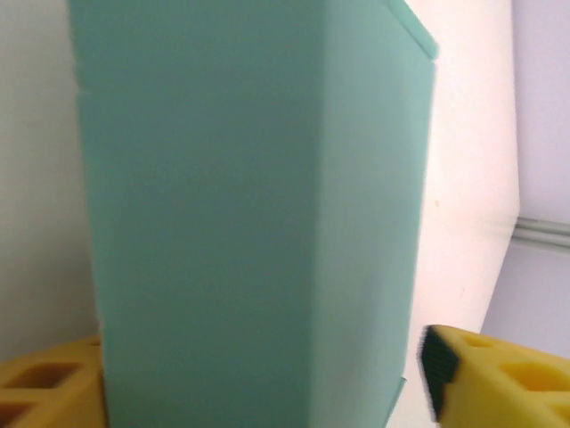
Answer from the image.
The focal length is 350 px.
Next: point (319,190) or point (12,189), which is closer to the camera? Point (319,190).
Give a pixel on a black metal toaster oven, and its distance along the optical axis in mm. Black metal toaster oven not visible.
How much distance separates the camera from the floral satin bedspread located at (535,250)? Floral satin bedspread not found.
At which pixel can you see the paper box, and how far away, in mm? (250,205), 52 mm
